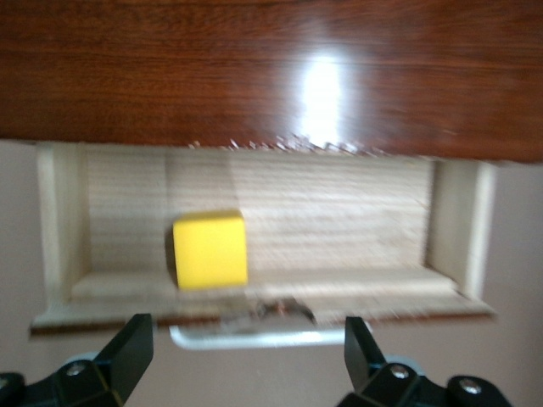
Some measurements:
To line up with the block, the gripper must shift left.
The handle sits 0.104 m from the gripper's fingertips.
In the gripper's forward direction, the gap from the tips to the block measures 0.075 m.
